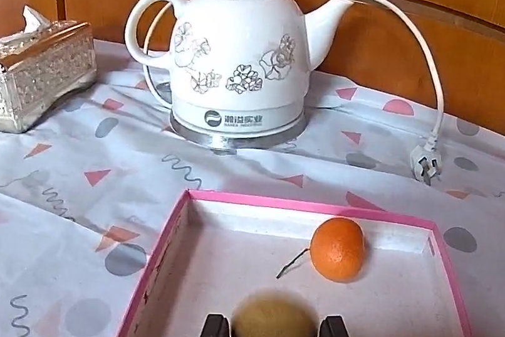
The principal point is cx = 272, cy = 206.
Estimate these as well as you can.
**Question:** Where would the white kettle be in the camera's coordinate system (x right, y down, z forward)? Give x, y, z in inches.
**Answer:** [-1.1, -5.8, 12.5]

